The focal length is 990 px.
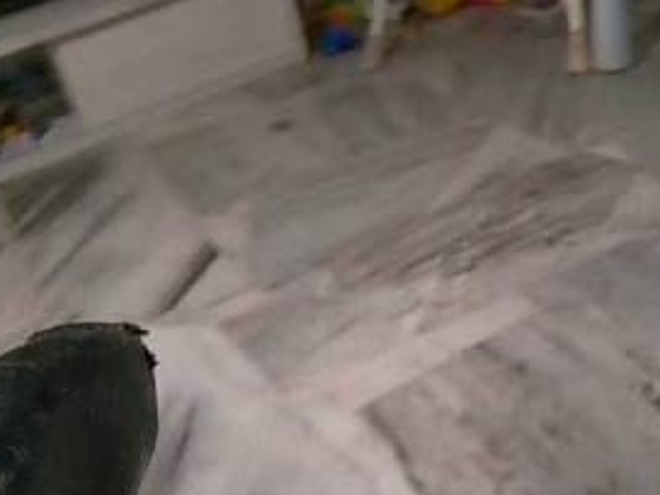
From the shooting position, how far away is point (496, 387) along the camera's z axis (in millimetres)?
1228

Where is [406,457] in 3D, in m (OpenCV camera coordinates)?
(0.091, 0.246, 1.153)

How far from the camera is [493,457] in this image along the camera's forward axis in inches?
44.09

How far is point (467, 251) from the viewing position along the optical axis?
4.991 feet

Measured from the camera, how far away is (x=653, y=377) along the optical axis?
117.9 cm

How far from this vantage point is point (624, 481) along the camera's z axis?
104.3cm

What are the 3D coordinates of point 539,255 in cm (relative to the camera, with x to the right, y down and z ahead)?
(31.4, 1.3, 146.6)

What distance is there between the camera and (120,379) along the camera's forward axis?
3.51 inches

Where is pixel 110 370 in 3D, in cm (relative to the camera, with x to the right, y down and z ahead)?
(-1.9, 1.1, 8.7)

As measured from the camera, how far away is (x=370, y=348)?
1357mm

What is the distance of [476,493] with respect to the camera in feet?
3.533

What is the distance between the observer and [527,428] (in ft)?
3.769
